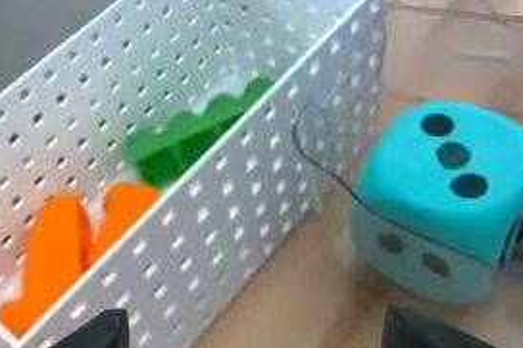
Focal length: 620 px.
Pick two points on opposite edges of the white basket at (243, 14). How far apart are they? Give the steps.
Real span ≈ 18.0 cm
Opposite edges: (67, 42), (274, 249)
Span in pixels = √((274 - 67)² + (249 - 42)²) = 293 px
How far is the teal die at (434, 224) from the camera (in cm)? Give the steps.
Real span ≈ 10.4 cm
Opposite edges: (410, 288), (478, 108)
Span in pixels = √((478 - 410)² + (288 - 108)²) = 192 px
Depth = focal length · real span / span in pixels = 620 · 10.4 / 192 = 33.6 cm
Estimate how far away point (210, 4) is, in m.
0.458
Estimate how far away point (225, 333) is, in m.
0.375
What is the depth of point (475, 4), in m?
0.513
